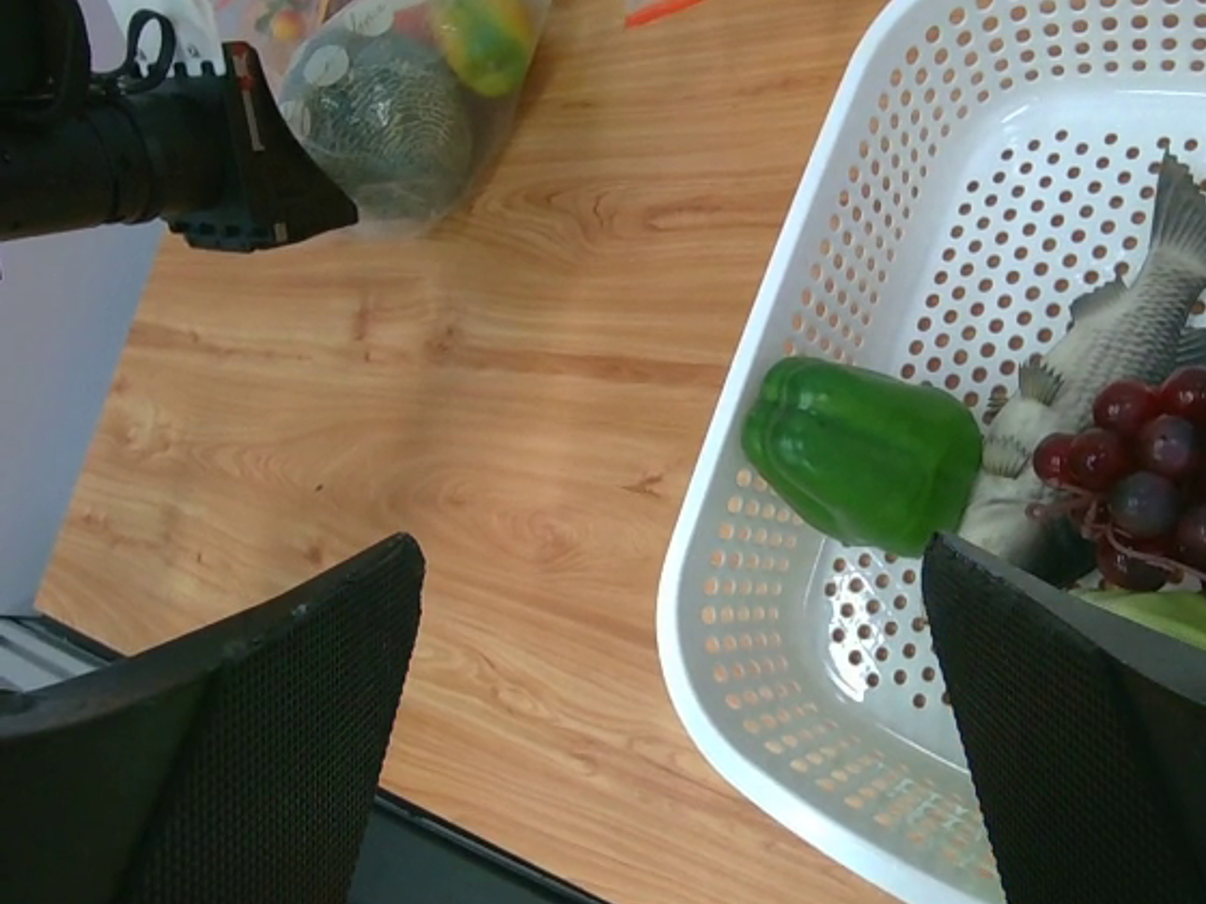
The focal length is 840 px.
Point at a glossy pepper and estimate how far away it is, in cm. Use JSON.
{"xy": [873, 455], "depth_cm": 30.2}
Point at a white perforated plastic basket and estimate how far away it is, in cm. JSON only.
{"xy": [978, 186], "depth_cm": 39.2}
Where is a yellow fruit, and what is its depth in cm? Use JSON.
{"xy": [481, 24], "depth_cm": 51.5}
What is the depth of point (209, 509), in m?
0.63
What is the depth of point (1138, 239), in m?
0.35
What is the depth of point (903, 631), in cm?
35.9
